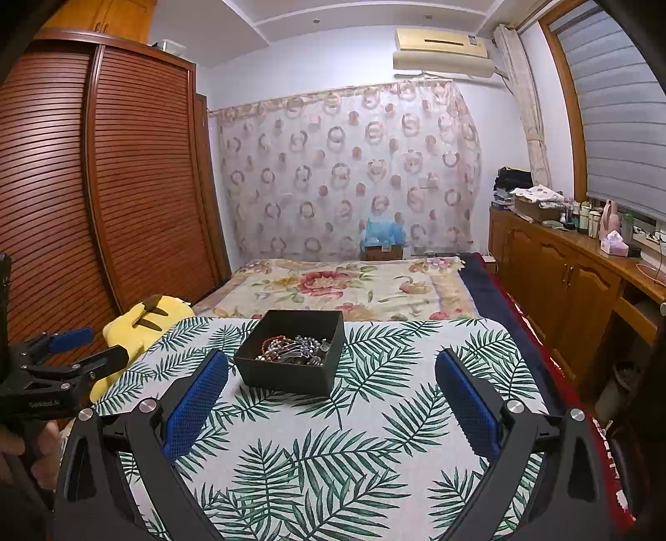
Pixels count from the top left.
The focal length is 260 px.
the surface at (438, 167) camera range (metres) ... 1.85
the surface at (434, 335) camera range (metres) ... 0.39
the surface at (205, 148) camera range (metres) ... 1.84
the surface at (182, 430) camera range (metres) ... 0.07
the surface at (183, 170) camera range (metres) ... 1.11
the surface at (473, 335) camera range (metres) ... 0.37
